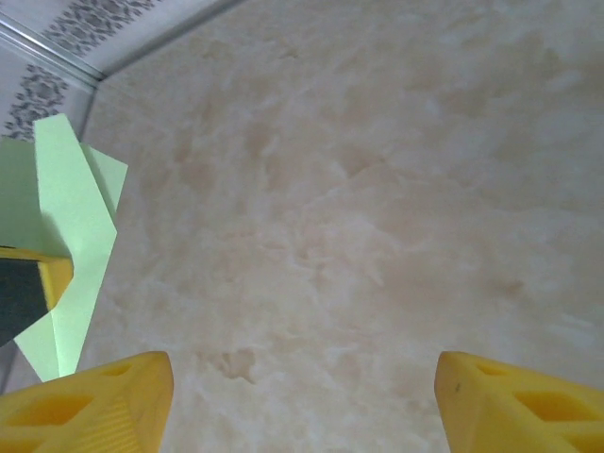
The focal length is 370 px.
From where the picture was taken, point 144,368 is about 3.1 in away.
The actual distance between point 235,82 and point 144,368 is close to 16.3 in.
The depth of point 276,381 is 11.5 in.
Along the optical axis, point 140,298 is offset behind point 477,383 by 14.3 in.
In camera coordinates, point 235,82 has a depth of 17.2 in.
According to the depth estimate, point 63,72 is 28.4 in from the camera.
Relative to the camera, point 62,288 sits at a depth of 10.0 in.
